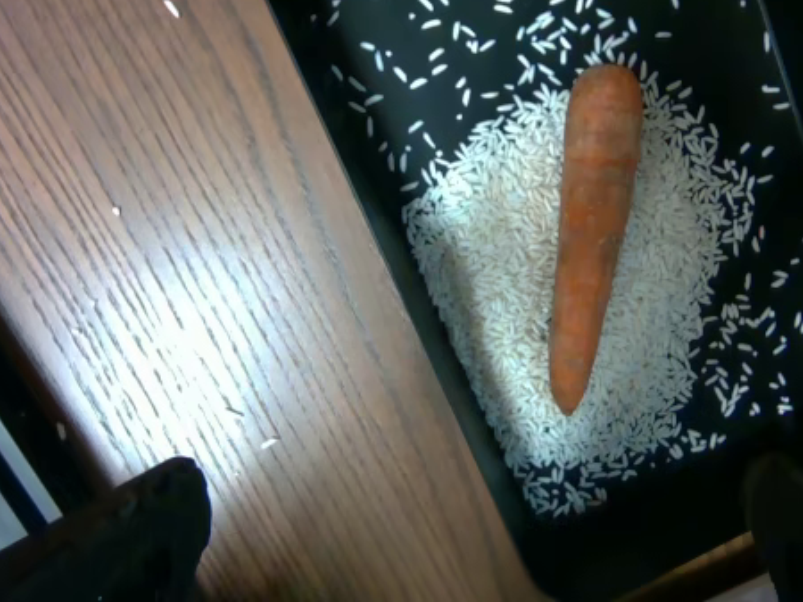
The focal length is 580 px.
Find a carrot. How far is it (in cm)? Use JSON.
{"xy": [605, 108], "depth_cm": 20.0}
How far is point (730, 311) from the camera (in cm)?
24.2
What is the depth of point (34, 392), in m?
0.214
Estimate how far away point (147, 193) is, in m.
0.210
